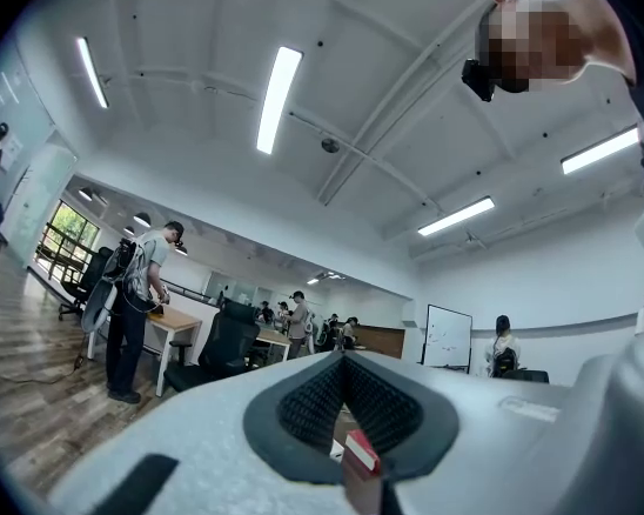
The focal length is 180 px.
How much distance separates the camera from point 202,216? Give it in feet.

8.5

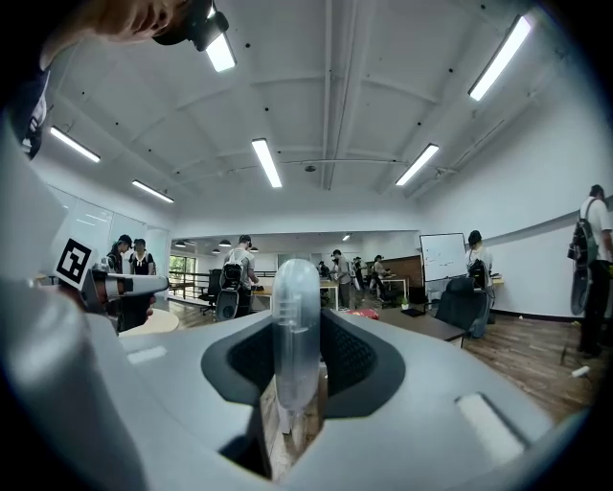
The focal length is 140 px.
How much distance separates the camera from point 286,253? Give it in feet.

20.4

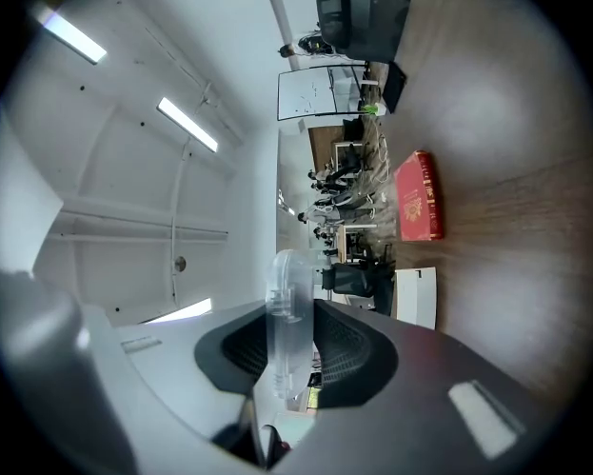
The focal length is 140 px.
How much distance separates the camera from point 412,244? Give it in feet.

1.5

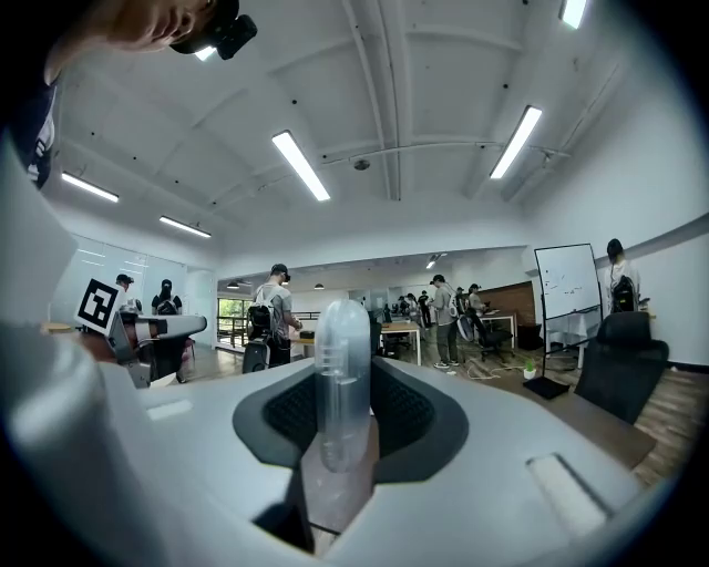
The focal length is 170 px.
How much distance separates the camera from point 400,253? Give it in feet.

10.3

